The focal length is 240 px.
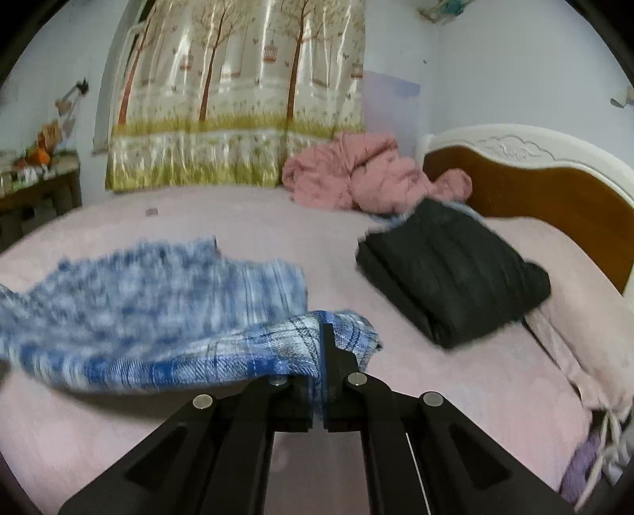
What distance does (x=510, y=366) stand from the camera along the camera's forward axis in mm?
243

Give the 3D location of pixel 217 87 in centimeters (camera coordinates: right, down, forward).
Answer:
(-54.7, -100.4, 100.3)

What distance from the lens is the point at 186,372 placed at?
9.8 centimetres

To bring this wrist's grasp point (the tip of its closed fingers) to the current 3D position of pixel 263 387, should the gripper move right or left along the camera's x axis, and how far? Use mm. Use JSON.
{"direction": "left", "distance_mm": 20}

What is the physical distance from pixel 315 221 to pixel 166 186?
3.284 ft

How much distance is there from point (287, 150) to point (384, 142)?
550 millimetres

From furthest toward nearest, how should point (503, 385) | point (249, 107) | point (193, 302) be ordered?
point (249, 107) → point (193, 302) → point (503, 385)

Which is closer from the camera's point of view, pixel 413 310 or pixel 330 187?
pixel 413 310

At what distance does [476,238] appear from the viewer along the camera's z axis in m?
0.337

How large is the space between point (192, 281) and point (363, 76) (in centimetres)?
144.9

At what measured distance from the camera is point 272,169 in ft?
3.982

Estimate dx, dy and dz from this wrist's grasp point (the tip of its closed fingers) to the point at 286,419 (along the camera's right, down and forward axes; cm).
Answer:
(-1.1, 1.3, -6.1)

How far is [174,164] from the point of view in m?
1.144

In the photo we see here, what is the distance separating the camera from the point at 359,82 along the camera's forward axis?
1.103 meters

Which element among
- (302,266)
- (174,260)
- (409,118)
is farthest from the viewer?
(409,118)

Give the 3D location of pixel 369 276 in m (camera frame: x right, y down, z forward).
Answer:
(0.098, 0.016, 0.444)

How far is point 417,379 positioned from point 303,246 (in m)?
0.425

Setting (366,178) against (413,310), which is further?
(366,178)

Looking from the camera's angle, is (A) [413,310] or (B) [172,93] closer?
(A) [413,310]

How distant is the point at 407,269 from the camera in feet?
1.131

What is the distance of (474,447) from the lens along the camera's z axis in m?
0.043

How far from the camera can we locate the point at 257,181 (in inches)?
49.69

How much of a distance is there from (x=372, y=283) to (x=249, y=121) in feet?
3.673

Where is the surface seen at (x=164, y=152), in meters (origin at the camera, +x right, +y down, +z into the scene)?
(-0.867, -0.660, 1.088)

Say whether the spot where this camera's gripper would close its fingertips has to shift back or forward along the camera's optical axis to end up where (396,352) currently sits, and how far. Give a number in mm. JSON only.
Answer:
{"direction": "forward", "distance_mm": 151}

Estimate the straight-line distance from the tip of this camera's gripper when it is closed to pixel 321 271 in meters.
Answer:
0.358

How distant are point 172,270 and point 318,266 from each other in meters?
0.288
